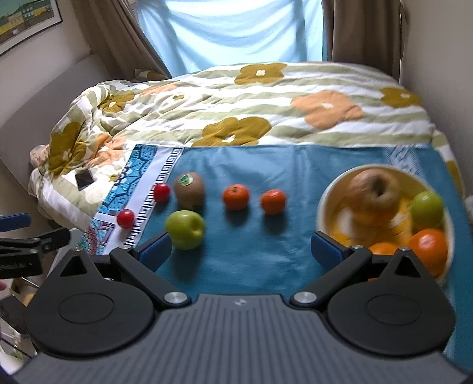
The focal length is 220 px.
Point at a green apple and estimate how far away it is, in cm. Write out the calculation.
Location: (184, 227)
Opposite edges: (185, 210), (185, 250)
Apparent size = 250 − 210 = 40 px
Real size ≈ 5.1 cm
Depth = focal length × real size / apparent size = 220 × 5.1 / 40 = 28.1 cm
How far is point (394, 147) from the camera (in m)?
0.335
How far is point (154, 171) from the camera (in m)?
0.413
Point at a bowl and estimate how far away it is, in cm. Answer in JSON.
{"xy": [335, 223], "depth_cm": 26.7}
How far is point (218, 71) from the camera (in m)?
1.182
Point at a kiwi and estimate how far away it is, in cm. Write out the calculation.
Location: (189, 190)
Opposite edges: (174, 192), (204, 189)
Apparent size = √((204 − 174)² + (192 − 189)²) = 30 px
Real size ≈ 4.7 cm
Depth = focal length × real size / apparent size = 220 × 4.7 / 30 = 34.5 cm
